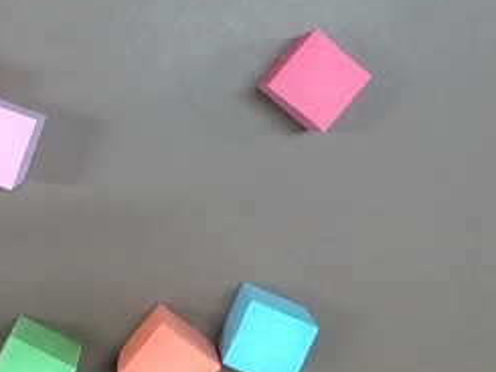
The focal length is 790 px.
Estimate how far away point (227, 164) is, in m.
0.68
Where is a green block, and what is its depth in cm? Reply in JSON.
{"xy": [33, 368], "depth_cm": 63.1}
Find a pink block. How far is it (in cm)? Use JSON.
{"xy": [312, 81], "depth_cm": 61.1}
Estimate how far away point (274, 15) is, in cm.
66.5
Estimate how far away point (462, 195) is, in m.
0.68
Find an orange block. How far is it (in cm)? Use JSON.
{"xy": [169, 362], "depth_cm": 63.4}
